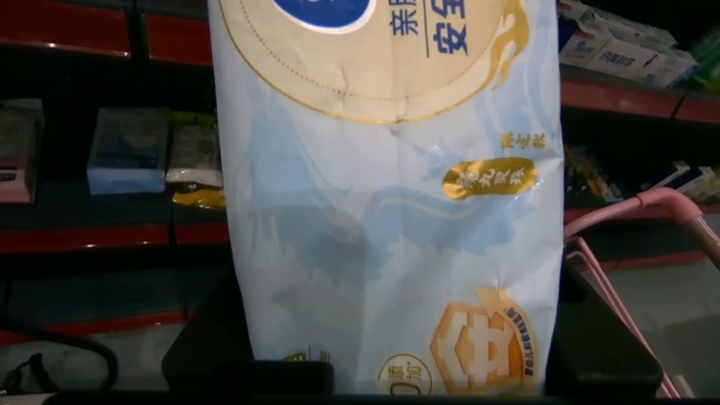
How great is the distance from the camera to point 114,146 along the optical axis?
649mm

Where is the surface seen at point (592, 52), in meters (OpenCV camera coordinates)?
(0.366, -0.238, 0.566)

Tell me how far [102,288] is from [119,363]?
19.5 centimetres

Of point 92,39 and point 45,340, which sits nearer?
point 92,39

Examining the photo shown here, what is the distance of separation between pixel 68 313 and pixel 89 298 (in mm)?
50

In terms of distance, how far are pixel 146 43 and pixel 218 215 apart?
1.277ft

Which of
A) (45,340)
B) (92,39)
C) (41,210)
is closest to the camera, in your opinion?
(92,39)

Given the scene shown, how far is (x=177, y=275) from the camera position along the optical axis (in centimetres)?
98.8

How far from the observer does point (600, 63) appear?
1.926ft

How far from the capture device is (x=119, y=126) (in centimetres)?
67.3

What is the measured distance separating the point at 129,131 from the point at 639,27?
91.1cm

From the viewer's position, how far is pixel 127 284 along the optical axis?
944 millimetres

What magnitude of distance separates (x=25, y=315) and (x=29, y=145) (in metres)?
0.489

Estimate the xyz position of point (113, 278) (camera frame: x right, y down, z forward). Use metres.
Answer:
(-0.624, 0.187, 0.938)

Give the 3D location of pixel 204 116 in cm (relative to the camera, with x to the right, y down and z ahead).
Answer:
(-31.8, -18.4, 76.4)

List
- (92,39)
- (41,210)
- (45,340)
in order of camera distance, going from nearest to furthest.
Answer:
(92,39) < (41,210) < (45,340)

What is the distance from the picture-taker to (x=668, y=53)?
59.9 centimetres

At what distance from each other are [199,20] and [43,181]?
48.4 cm

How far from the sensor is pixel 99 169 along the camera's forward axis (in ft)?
2.027

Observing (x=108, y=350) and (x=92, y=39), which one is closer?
(x=92, y=39)

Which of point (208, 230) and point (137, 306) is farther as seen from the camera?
point (137, 306)

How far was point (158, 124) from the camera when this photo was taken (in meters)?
0.705

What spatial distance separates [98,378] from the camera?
89.8cm
